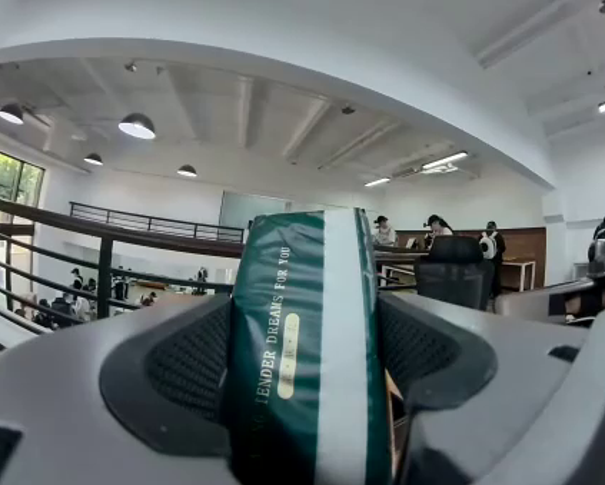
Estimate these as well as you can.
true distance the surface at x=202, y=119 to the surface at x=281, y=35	4.4 metres
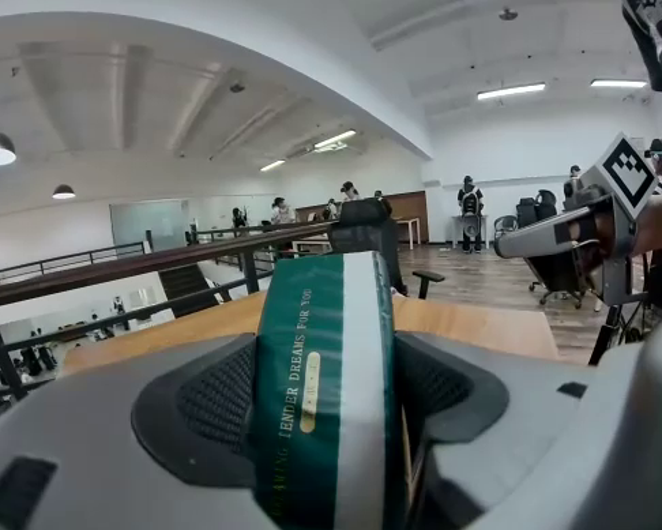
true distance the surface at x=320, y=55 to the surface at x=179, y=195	5.5 metres
